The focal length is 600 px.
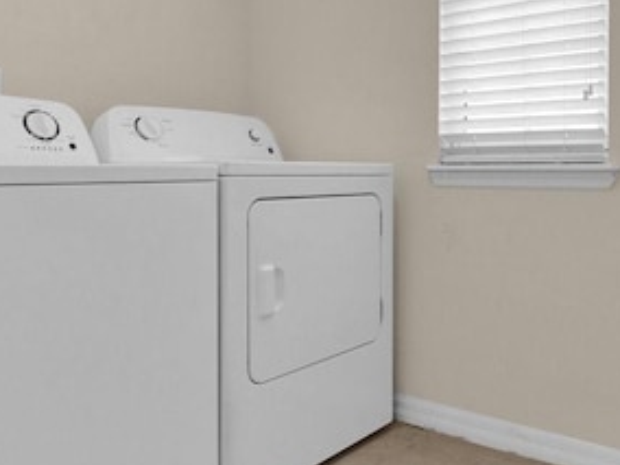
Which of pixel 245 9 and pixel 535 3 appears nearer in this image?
pixel 535 3

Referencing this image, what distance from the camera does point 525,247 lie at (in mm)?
1767

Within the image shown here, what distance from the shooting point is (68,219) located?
1.26 metres

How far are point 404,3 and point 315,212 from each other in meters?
0.82

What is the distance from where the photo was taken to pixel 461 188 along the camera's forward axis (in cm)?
190

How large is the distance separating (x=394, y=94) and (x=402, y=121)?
100 millimetres

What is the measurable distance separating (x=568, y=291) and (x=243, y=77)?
1547 mm

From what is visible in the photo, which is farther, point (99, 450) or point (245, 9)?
point (245, 9)

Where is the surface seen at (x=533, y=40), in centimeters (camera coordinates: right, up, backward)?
(68, 58, -168)

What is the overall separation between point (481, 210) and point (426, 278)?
313 mm

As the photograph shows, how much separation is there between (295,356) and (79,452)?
0.58 metres

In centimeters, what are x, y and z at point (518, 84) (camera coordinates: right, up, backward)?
(64, 45, -172)

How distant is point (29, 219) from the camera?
121 centimetres

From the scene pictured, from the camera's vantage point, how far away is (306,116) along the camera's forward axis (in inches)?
91.6

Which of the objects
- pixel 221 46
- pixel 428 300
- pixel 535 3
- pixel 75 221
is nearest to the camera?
pixel 75 221

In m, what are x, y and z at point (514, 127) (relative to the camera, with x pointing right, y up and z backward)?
(0.63, 0.32, -1.75)

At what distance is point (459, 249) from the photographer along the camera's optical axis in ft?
6.31

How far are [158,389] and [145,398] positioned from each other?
3 centimetres

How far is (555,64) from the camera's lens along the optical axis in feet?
5.39

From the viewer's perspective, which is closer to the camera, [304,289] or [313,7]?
[304,289]

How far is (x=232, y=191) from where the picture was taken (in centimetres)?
153

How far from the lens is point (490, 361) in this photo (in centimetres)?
188

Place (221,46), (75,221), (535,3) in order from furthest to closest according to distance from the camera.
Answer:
(221,46) > (535,3) > (75,221)
